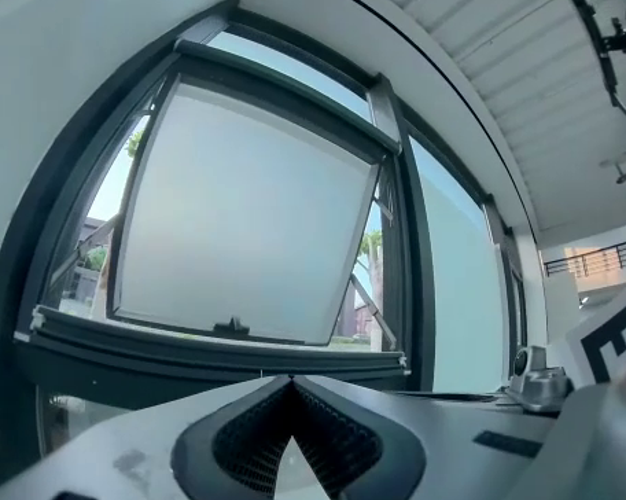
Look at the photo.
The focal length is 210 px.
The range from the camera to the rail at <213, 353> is 27.4 centimeters.
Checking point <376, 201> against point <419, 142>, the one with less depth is point <376, 201>.
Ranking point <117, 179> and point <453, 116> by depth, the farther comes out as point <453, 116>.
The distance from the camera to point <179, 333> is 53.8 centimeters.
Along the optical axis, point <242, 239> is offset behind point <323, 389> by 56.3 centimeters.
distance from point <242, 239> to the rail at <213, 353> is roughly 42.4 centimeters
